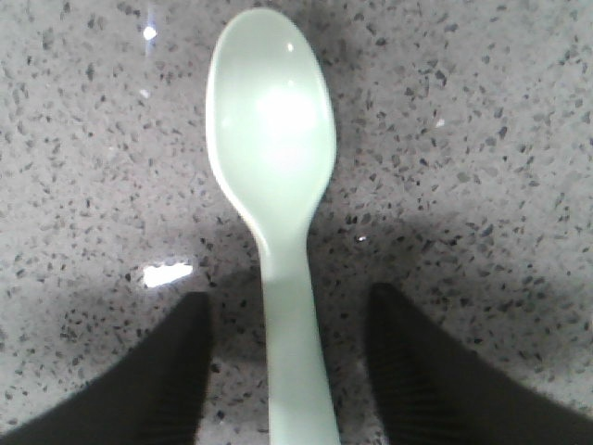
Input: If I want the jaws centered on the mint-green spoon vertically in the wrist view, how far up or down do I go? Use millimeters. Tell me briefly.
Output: Estimate: 48 millimetres up.
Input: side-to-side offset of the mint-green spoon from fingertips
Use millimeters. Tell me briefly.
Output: It comes to 4 millimetres left.
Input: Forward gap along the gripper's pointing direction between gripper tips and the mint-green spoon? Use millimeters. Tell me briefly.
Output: 10 millimetres forward.
